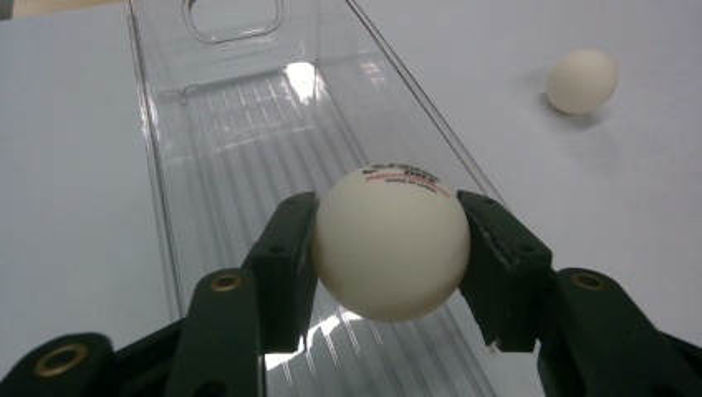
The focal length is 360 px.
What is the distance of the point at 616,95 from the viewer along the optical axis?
259mm

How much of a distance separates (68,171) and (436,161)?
21.3cm

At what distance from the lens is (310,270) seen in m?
0.087

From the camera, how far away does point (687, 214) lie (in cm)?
20.6

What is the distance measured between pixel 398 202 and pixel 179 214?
0.159 metres

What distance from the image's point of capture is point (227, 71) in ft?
0.808

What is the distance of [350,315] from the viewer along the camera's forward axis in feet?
0.545

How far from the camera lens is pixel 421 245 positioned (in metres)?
0.068

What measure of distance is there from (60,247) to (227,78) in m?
0.139

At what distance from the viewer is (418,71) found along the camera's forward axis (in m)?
0.262

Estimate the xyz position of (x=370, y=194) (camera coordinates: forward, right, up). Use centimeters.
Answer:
(7.0, 0.4, 0.1)

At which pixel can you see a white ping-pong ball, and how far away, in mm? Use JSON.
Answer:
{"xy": [391, 242], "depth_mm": 67}

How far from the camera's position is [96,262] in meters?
0.177

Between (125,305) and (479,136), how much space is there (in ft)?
0.713

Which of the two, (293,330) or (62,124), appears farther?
(62,124)

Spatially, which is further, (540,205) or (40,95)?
(40,95)

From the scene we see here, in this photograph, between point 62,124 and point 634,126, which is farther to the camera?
point 634,126

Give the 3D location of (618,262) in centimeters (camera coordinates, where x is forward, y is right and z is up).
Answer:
(18.7, 14.0, -3.3)
